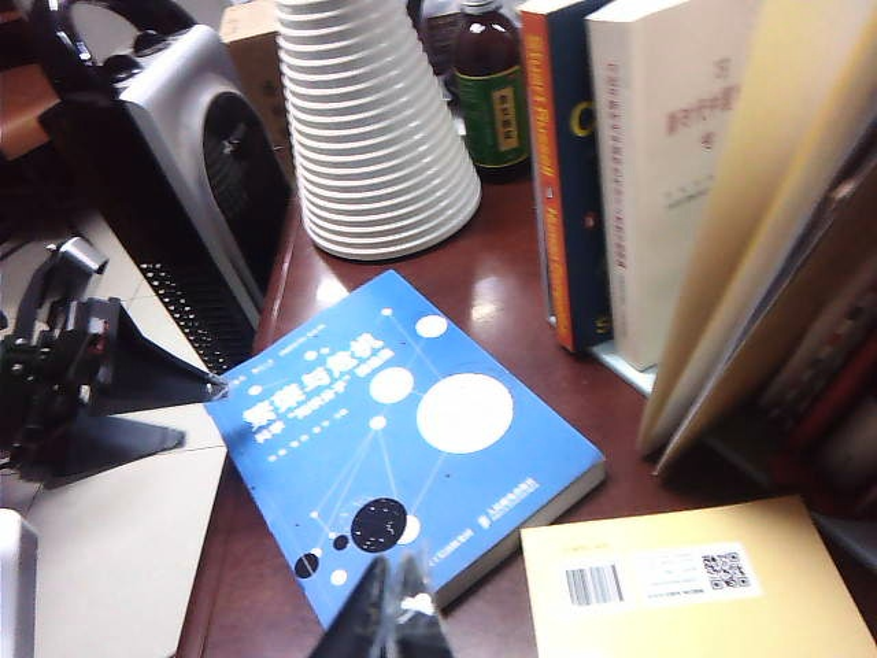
Measured across, the book seen at x=378, y=435 comes to 17 cm.
